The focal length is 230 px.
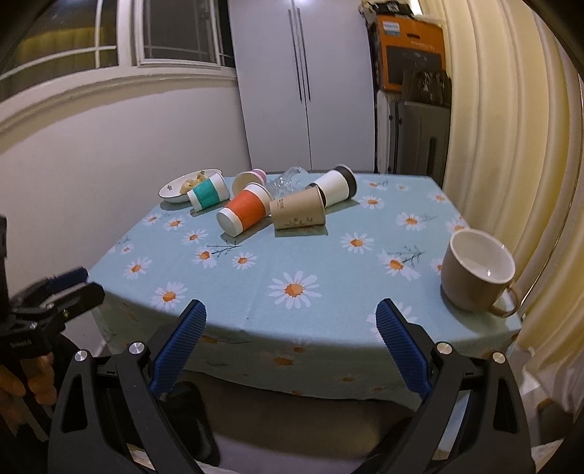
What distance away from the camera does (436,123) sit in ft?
2.875

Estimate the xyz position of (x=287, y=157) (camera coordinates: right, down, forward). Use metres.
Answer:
(-0.017, -0.683, 1.712)

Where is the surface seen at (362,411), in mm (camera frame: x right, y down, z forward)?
(195, 450, 449)

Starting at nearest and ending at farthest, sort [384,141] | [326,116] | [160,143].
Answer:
[160,143] → [384,141] → [326,116]

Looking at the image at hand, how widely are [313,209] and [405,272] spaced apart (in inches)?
6.91

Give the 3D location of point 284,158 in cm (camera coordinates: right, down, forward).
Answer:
(-3.4, -67.6, 171.9)

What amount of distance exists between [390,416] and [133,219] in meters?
1.121

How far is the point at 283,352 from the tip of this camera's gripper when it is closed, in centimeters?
15.1

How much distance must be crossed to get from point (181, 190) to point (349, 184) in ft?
1.527

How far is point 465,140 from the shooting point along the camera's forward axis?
31.81 inches

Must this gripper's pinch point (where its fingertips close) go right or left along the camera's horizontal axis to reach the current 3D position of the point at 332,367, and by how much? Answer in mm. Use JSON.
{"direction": "right", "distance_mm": 54}

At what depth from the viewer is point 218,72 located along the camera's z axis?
3.781 feet

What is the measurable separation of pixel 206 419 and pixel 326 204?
650 millimetres

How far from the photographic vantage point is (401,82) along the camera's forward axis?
3.151ft

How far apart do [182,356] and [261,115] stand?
1.789 m

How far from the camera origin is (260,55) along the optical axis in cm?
122.4

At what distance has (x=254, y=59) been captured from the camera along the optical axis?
4.100 ft

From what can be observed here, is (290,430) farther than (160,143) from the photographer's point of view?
No

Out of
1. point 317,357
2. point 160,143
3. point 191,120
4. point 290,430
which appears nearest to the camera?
point 317,357

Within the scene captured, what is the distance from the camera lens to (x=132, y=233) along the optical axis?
47.5cm

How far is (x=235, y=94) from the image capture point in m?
1.447

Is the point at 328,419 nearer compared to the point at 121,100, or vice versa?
the point at 328,419

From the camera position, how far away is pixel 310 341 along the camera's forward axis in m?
0.225

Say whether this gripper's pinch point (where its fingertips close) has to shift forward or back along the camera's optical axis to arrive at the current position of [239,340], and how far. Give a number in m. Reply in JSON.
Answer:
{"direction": "forward", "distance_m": 0.123}

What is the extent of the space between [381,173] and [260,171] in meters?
1.285

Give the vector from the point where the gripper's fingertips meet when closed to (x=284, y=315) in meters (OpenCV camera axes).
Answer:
(-0.006, 0.050, 0.125)
